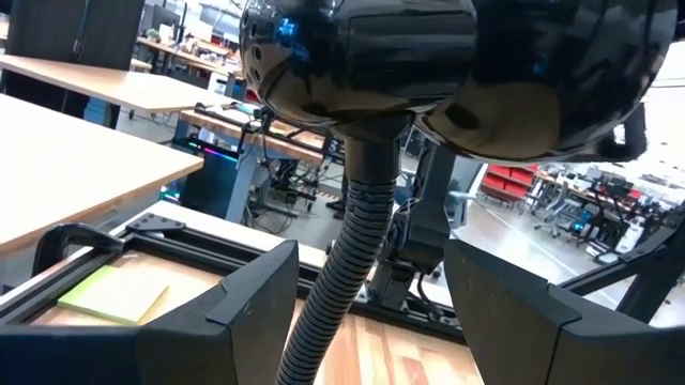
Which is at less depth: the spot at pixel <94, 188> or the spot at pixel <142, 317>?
the spot at pixel <142, 317>
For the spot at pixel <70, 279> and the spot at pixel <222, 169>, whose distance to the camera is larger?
the spot at pixel <222, 169>
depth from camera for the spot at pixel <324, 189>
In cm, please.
approximately 368.9 centimeters
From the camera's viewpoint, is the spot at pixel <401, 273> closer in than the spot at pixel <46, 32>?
yes
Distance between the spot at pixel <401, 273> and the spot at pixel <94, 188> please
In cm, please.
approximately 57.4 centimeters
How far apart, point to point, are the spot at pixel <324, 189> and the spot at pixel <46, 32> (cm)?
approximately 245.6 centimeters
